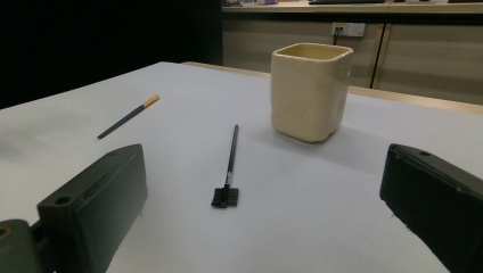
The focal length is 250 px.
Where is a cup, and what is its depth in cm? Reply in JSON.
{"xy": [311, 65], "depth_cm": 27.1}
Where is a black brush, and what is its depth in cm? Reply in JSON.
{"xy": [226, 198], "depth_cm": 24.5}
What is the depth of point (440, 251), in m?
0.065
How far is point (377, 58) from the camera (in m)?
1.365
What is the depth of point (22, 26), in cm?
71.4
